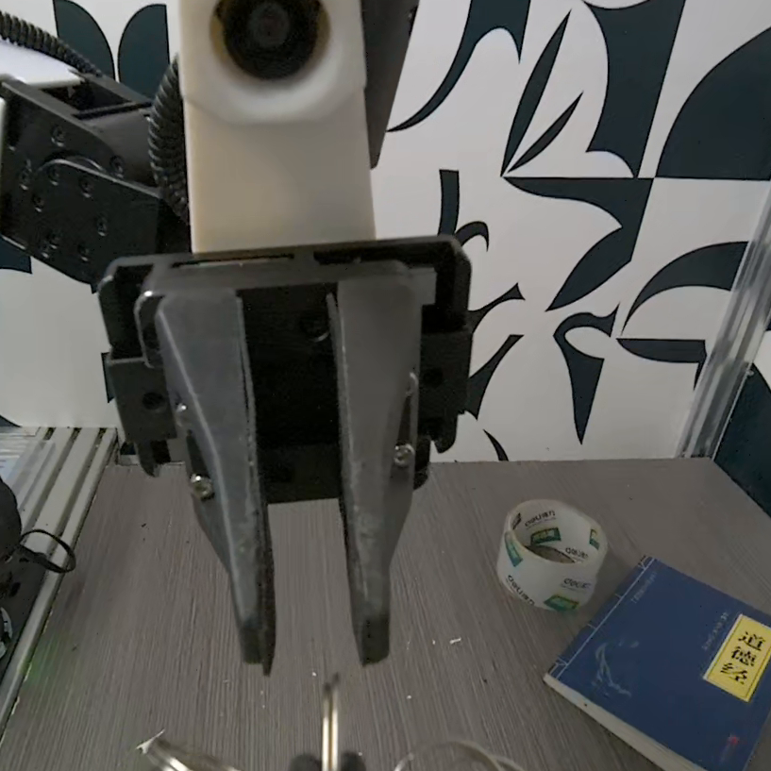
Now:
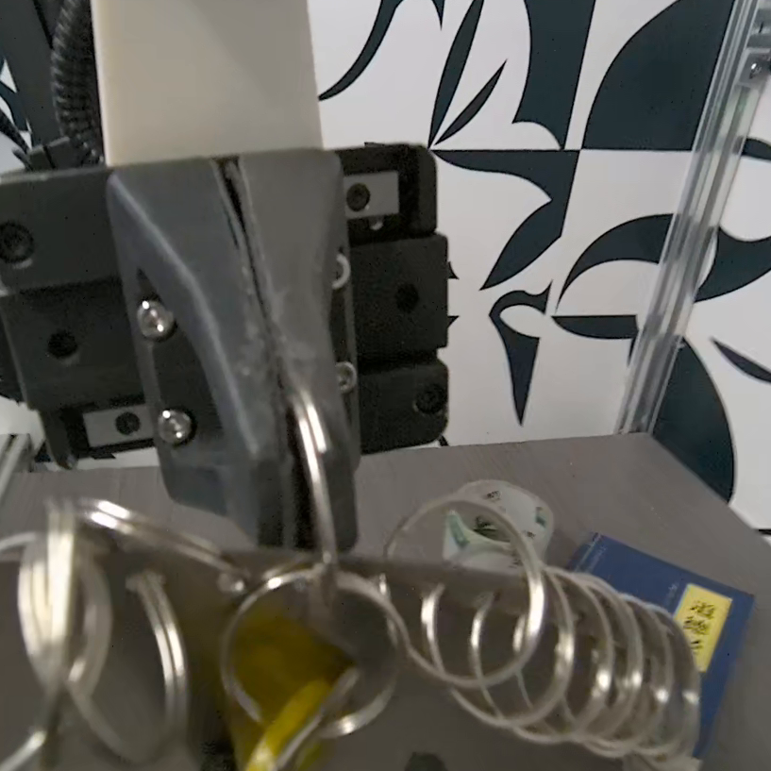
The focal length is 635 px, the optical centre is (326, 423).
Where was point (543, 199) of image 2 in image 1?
[613, 225]
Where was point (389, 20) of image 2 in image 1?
[469, 55]
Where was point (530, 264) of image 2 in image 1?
[598, 287]
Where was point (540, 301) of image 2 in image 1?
[606, 323]
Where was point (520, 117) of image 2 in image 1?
[594, 146]
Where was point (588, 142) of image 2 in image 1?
[662, 171]
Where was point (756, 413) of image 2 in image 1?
out of view
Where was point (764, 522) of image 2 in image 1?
out of view
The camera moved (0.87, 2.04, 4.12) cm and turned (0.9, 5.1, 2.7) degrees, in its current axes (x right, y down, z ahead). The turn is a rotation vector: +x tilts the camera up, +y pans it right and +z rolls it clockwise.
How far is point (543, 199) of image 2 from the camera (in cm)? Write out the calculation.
Same point in image 1: (613, 225)
Lens distortion: small, but non-square pixels can throw off triangulation
Depth ≈ 67.5 cm
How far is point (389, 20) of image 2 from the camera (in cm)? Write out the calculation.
Same point in image 1: (469, 55)
Lens distortion: small, but non-square pixels can throw off triangulation
Depth ≈ 57.3 cm
